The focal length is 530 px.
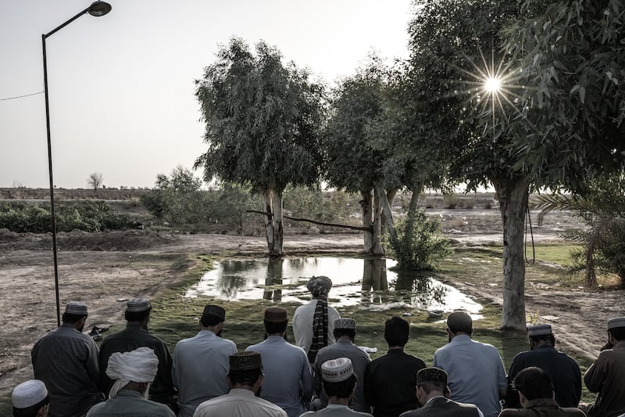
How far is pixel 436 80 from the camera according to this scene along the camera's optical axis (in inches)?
414

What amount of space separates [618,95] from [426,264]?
56.9ft

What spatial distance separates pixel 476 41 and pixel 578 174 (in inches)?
161

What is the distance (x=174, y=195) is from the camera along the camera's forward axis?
4650cm

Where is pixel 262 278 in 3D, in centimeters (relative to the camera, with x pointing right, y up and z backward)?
(-199, -274, -2083)

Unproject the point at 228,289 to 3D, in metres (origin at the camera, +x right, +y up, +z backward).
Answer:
(-2.88, -2.76, -18.11)

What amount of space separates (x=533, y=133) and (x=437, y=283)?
1368 cm

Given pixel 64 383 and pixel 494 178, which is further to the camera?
pixel 494 178

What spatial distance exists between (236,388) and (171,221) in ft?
142

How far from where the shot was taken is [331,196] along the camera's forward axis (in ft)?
168

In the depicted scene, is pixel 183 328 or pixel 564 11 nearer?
pixel 564 11

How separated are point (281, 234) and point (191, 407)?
75.5 feet

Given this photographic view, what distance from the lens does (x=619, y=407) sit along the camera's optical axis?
196 inches

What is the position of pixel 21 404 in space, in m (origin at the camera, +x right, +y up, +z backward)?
(-1.99, -1.34, -3.62)

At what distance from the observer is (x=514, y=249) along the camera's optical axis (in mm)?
11203

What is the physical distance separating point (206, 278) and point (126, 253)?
9.67 m

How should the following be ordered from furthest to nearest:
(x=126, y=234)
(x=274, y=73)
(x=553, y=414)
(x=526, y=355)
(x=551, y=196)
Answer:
1. (x=126, y=234)
2. (x=274, y=73)
3. (x=551, y=196)
4. (x=526, y=355)
5. (x=553, y=414)

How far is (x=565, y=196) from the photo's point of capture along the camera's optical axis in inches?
579

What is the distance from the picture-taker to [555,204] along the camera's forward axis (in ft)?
47.8

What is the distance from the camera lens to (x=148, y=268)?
22.8m

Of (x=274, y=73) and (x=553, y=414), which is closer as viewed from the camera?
(x=553, y=414)

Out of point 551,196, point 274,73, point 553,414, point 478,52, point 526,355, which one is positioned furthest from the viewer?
point 274,73

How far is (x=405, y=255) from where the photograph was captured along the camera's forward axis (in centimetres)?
2209
